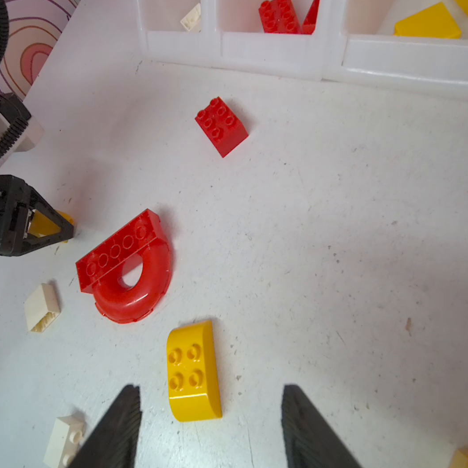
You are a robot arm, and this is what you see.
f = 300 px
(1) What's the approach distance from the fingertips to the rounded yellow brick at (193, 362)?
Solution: approx. 0.092 m
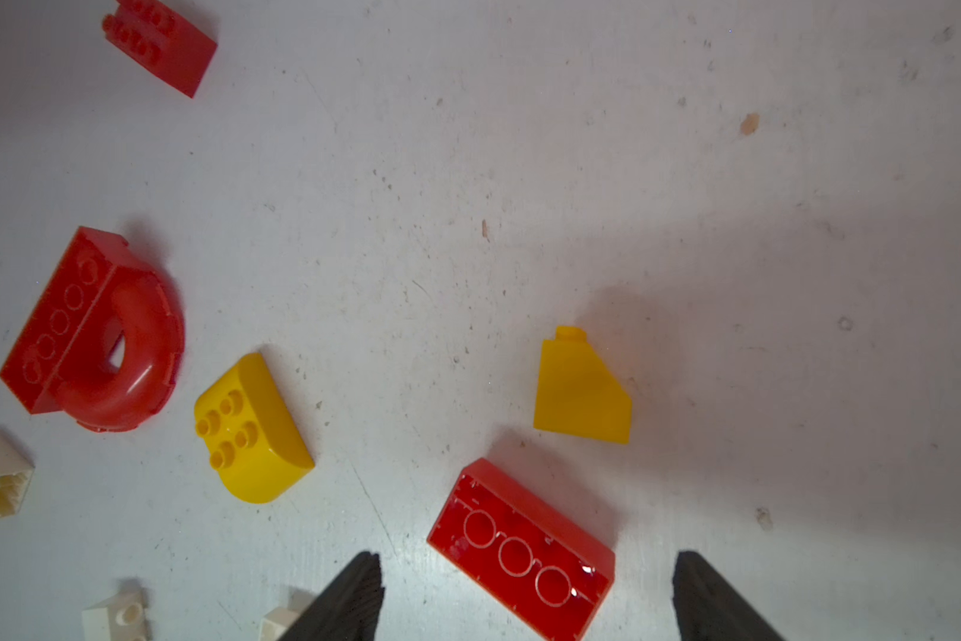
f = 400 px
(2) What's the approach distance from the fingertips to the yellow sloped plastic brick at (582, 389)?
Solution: approx. 0.052 m
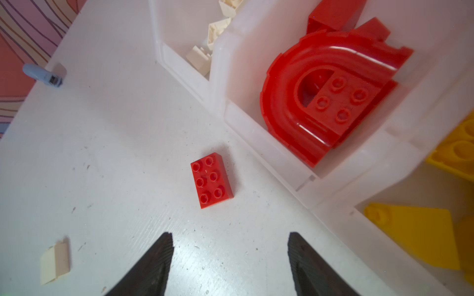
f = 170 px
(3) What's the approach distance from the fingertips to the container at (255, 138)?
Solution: approx. 0.072 m
